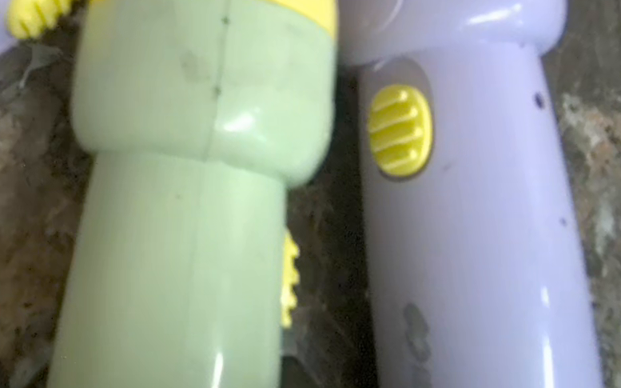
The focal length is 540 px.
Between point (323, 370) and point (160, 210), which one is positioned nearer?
point (160, 210)

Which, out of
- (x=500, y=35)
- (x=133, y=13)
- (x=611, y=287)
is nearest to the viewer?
(x=133, y=13)

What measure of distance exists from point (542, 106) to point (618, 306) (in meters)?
0.082

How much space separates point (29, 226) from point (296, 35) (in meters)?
0.062

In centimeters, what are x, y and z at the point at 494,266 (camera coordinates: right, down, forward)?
(3.0, 1.1, 11.4)

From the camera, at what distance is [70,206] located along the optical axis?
0.103 meters

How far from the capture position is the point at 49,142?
101mm

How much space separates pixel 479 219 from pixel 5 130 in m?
0.091

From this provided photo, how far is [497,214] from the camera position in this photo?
114 millimetres

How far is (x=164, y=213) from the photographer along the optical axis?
7.6 centimetres

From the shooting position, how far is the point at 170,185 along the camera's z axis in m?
0.076

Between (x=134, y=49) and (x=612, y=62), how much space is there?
165mm

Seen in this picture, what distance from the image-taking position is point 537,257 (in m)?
0.116

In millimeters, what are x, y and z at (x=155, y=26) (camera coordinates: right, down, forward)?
(-22, -23, 75)

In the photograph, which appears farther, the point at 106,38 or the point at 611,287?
the point at 611,287

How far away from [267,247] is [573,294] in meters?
0.061

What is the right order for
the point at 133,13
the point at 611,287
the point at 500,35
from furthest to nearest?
the point at 611,287
the point at 500,35
the point at 133,13

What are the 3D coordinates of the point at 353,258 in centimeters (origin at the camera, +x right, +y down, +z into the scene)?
(0.8, 1.3, 13.7)

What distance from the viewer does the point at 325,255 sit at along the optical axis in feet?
0.439

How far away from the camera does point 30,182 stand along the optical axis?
0.099m

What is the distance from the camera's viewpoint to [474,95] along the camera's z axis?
0.113 meters

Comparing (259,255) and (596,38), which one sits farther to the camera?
(596,38)

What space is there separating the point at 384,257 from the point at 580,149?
0.090 metres
